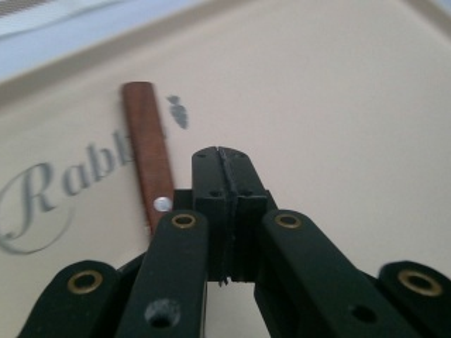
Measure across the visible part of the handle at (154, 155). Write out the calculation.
Physical size ≈ 1.4 cm
Edge pixels: (134, 159), (166, 153)
Size in the image = sqrt((166 - 134)^2 + (159 - 153)^2) = 33 px
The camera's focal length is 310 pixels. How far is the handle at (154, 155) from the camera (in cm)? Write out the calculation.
Distance = focal length * physical size / size in the image = 310 * 1.4 / 33 = 13.2 cm
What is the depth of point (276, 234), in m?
0.068
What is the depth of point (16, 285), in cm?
10.8
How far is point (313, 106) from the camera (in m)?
0.181
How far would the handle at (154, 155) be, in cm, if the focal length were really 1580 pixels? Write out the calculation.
Distance = focal length * physical size / size in the image = 1580 * 1.4 / 33 = 67.0 cm
